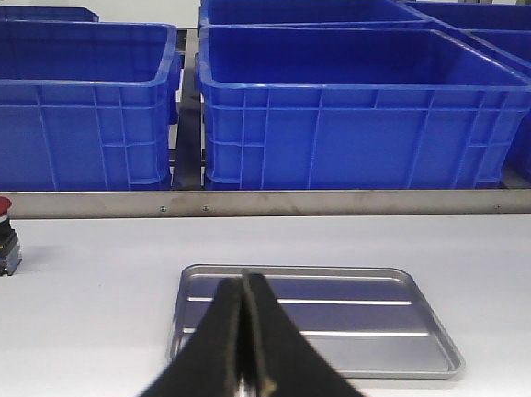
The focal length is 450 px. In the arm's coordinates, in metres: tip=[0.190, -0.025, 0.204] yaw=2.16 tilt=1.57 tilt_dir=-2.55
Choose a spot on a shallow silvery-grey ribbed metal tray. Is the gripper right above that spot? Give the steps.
Shallow silvery-grey ribbed metal tray: at (368, 319)
Spot straight below the gripper: below the picture
Error right in the picture ≈ 0.123 m
Error up in the picture ≈ 0.250 m
Picture right, in the arm's axes = (cos(yaw), sin(yaw)) = (cos(2.16), sin(2.16)) = (-0.556, 0.831)
Picture up, in the arm's axes = (-sin(yaw), cos(yaw)) = (-0.831, -0.556)
Move = error right × picture right + error up × picture up = 0.123 × (-0.556, 0.831) + 0.250 × (-0.831, -0.556) = (-0.276, -0.037) m
Target = tip + move = (0.190, -0.025) + (-0.276, -0.037) = (-0.086, -0.062) m
Length of the move = √((-0.276)² + (-0.037)²) = 0.278 m
Lined up (within 0.02 m)? 0.278 ≥ 0.02, so no
